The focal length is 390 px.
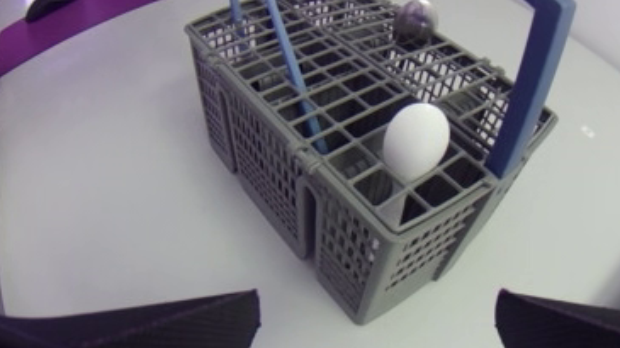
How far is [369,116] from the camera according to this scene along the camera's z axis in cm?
19.2

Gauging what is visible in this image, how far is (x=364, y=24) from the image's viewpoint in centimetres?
25.1

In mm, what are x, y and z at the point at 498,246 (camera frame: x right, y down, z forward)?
(148, 58, 276)

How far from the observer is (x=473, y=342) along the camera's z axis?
8.92 inches

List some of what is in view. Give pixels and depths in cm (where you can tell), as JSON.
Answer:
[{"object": "basket", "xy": [362, 238]}, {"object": "white spoon", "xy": [418, 136], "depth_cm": 15.0}]

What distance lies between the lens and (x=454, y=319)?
9.37 inches

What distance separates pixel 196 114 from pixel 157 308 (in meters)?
0.326

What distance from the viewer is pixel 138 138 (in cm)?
35.3

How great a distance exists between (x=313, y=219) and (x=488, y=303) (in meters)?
0.142

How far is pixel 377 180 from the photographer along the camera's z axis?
0.557 ft

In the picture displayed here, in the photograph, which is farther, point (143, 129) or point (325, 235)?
point (143, 129)

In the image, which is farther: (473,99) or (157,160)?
(157,160)

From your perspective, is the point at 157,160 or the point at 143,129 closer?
the point at 157,160

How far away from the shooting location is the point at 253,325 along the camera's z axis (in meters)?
0.100

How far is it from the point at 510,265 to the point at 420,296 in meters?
0.081

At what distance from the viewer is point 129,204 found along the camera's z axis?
0.301 meters

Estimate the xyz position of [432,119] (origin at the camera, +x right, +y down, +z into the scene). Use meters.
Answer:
(0.049, -0.022, 0.149)

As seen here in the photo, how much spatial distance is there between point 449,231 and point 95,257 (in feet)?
0.850
